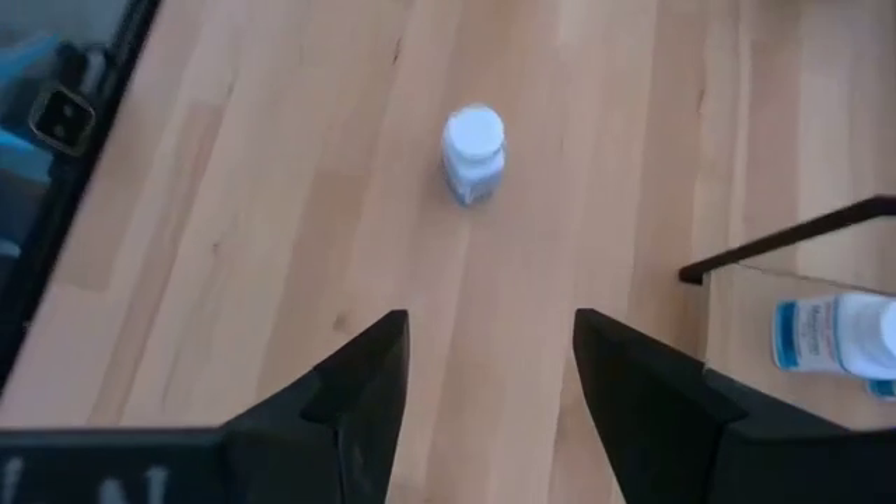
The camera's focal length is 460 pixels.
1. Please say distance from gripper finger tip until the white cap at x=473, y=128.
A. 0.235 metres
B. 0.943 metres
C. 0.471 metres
A
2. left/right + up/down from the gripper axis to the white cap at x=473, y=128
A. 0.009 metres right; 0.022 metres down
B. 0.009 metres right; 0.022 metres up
B
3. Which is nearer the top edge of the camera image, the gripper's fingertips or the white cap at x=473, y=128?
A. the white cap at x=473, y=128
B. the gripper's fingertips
A
